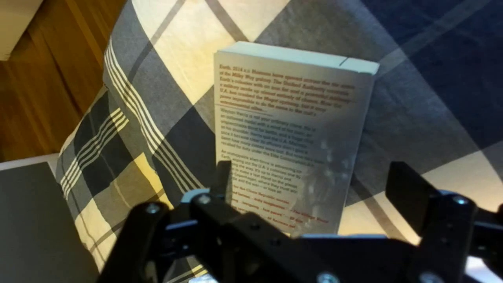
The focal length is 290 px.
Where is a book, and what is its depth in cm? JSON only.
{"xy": [292, 92], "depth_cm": 19.0}
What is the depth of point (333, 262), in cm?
8.6
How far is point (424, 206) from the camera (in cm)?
12.6
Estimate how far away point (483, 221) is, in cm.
11.0
